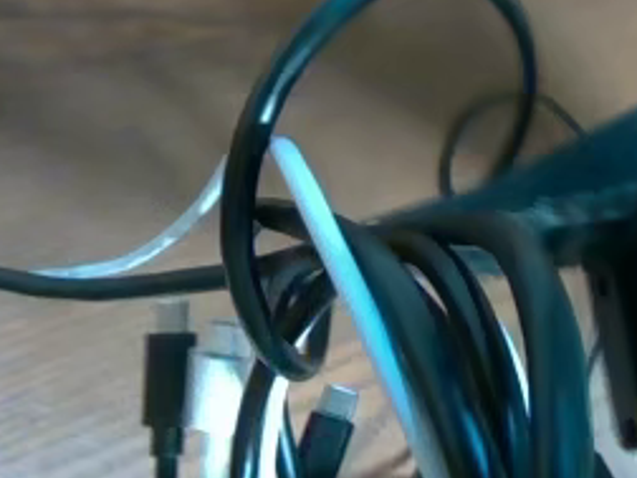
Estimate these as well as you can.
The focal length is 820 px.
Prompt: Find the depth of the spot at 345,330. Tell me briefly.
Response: The camera is separated from the spot at 345,330 by 39 cm.

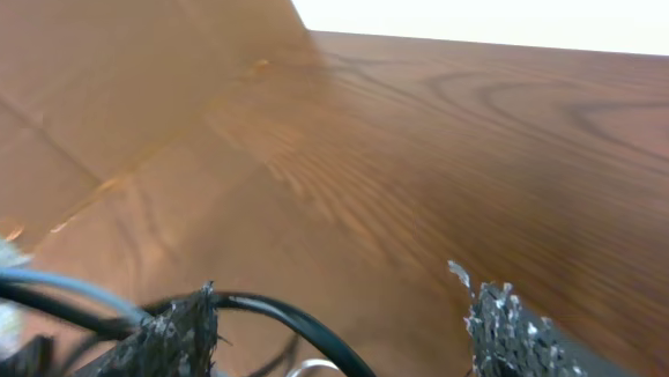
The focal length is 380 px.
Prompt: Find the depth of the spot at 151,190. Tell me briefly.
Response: The camera is separated from the spot at 151,190 by 72 cm.

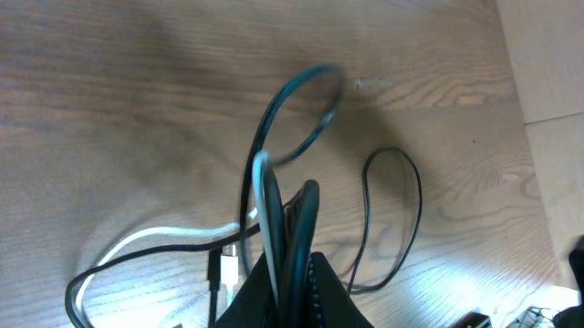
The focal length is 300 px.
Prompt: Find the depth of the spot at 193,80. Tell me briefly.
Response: The camera is separated from the spot at 193,80 by 33 cm.

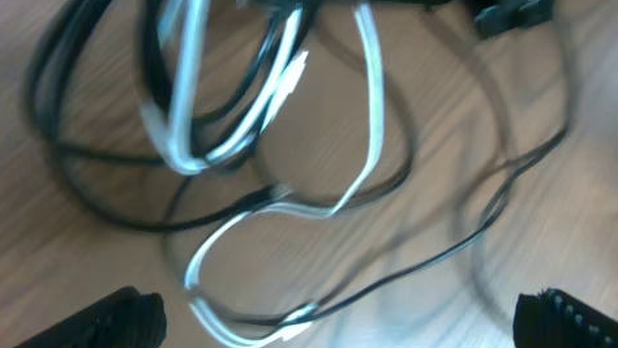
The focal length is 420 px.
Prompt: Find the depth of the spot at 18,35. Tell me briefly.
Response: The camera is separated from the spot at 18,35 by 36 cm.

